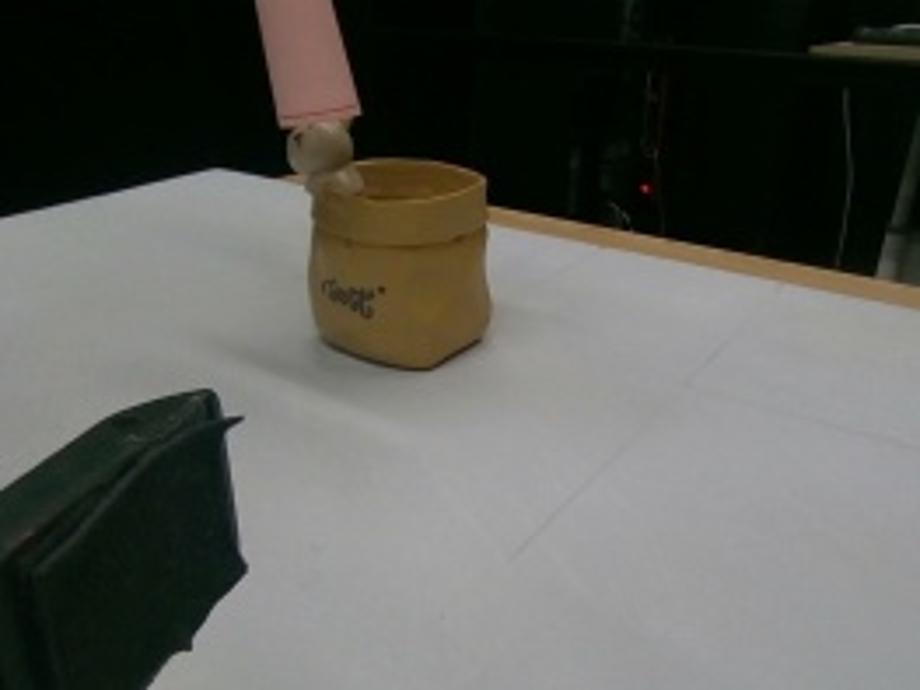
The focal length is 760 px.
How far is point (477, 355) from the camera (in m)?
0.353
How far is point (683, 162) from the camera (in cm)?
191.6
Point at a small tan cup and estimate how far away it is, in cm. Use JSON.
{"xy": [400, 295], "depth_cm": 32.0}
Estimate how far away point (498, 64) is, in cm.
145.8
